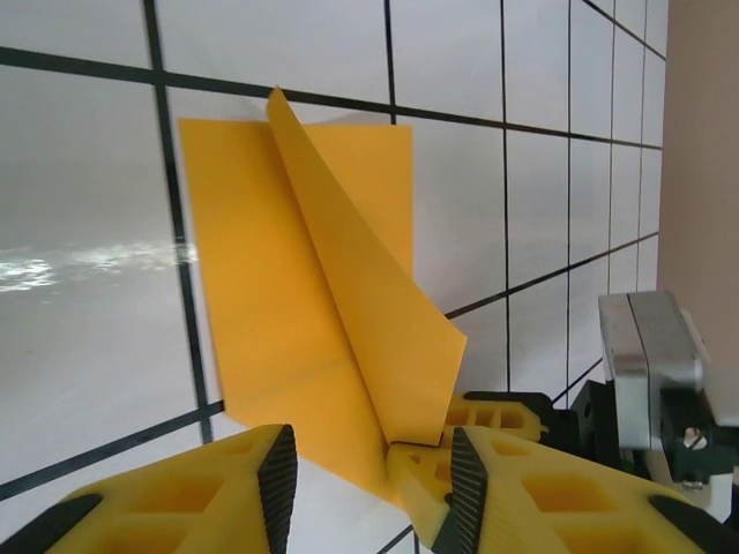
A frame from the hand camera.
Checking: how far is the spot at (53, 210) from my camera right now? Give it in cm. about 11.1 centimetres
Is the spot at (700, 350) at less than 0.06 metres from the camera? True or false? false
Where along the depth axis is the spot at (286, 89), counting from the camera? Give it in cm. about 15.7 centimetres
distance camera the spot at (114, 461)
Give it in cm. about 12.5 centimetres
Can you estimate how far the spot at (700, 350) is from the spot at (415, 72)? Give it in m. about 0.155 metres
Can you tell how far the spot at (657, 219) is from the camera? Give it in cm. about 54.9 centimetres
